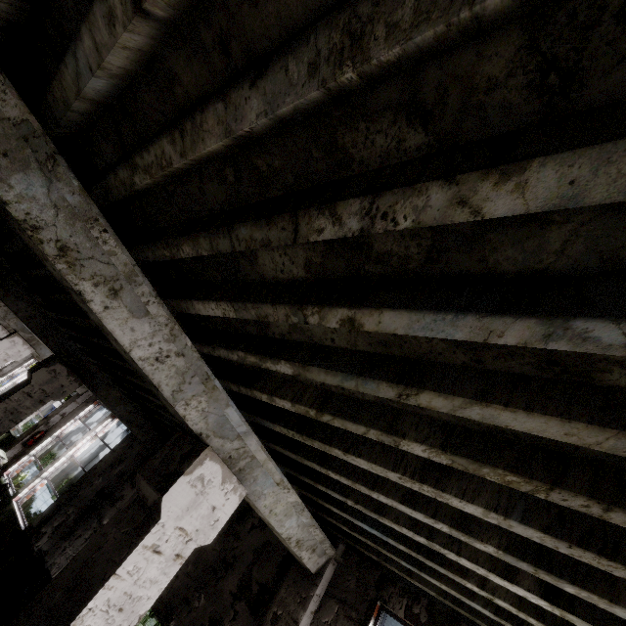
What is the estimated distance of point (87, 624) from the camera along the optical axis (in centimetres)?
229

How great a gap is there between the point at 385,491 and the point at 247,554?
4.00m

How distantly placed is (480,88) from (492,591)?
386 cm

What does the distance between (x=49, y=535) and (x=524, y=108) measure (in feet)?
34.3

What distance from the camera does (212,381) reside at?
2924mm

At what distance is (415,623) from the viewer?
13.0 feet

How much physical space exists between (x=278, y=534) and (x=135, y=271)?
3.76 meters

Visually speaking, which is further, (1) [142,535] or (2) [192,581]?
(2) [192,581]

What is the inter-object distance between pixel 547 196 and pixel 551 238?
0.87ft

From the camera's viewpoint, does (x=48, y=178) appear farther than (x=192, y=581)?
No

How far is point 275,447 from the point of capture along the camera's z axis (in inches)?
150

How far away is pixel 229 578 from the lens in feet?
16.9

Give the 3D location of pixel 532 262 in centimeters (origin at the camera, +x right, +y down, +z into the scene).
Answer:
(81, -19, 115)

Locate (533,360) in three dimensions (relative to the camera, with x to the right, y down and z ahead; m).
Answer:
(0.98, 0.21, 1.39)

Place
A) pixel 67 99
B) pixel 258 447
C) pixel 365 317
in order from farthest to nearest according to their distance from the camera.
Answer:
1. pixel 258 447
2. pixel 67 99
3. pixel 365 317

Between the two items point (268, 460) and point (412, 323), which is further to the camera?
point (268, 460)

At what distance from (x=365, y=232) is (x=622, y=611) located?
2.72 metres

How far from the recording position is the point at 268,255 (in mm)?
1974

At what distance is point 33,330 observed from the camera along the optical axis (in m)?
6.61

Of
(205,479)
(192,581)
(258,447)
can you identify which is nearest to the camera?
(205,479)

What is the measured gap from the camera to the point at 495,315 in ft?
3.87

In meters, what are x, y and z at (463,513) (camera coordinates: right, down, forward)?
(1.18, 1.57, 2.46)

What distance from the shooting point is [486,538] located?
2.30 metres
